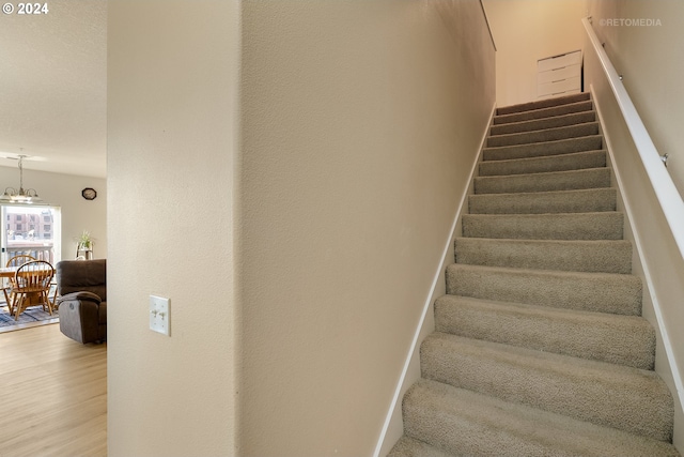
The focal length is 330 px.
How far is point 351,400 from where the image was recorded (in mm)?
1174

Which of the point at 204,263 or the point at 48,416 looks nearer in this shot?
the point at 204,263

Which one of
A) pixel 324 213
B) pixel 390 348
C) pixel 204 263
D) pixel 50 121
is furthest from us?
pixel 50 121

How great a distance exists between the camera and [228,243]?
0.77 meters

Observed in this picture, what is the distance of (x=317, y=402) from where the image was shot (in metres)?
1.02

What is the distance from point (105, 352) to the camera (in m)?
3.69

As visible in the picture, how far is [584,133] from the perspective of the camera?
9.99 ft

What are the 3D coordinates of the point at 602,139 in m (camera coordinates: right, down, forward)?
(2.17, -0.74, 2.78)

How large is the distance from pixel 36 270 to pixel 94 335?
7.98ft

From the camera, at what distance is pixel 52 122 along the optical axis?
12.4 feet

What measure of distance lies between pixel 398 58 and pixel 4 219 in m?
8.00

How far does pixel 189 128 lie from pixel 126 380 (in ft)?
2.67

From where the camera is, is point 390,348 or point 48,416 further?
point 48,416

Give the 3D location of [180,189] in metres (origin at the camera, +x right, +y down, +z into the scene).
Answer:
(-0.42, -0.10, 0.87)

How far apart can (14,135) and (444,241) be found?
542cm

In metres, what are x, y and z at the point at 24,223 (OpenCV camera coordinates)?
(-6.19, -0.10, 6.49)

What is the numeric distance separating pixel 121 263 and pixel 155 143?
0.41 meters

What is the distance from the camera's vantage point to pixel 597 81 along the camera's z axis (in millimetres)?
3178

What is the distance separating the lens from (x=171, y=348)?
2.98ft

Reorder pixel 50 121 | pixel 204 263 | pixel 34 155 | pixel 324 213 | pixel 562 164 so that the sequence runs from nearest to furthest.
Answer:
pixel 204 263 → pixel 324 213 → pixel 562 164 → pixel 50 121 → pixel 34 155

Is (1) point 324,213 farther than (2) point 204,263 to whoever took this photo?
Yes

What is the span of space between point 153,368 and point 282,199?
24.4 inches

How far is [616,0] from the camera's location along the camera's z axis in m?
2.26
